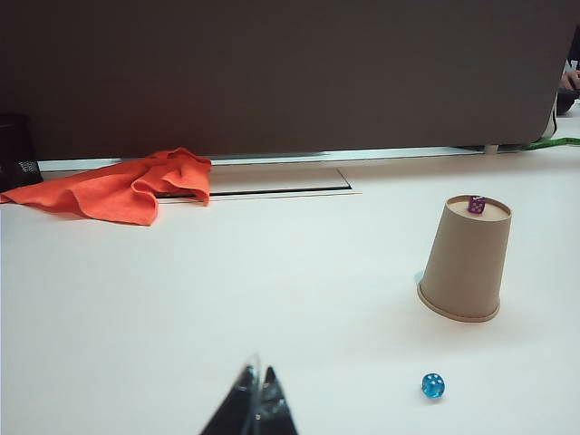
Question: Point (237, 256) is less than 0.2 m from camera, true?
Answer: No

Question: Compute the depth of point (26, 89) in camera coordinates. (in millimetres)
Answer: 598 mm

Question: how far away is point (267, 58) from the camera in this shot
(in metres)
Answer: 0.633 m

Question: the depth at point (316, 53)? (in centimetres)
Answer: 64.2 cm

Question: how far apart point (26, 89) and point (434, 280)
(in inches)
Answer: 24.2 in

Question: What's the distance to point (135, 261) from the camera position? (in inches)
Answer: 17.3 in

